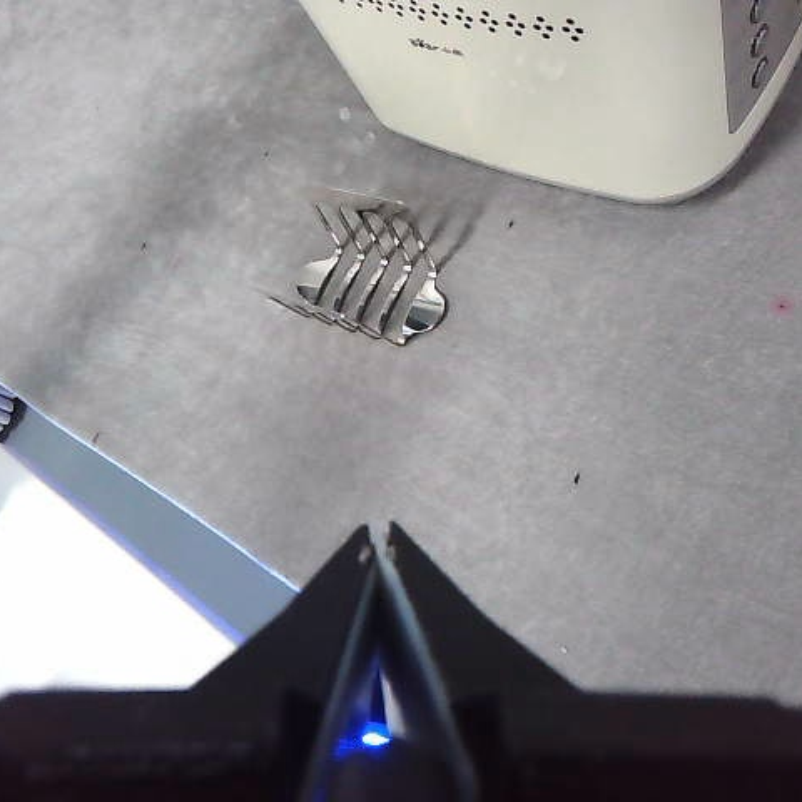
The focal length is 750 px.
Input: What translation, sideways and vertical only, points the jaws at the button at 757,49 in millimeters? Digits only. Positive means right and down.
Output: (171, -96)
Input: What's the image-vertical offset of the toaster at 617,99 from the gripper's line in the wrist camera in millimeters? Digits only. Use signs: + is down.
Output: -74
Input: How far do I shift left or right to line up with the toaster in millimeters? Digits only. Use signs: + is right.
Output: 107
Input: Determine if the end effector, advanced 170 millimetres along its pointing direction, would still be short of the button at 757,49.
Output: Yes.
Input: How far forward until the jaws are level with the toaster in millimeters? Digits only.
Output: 263
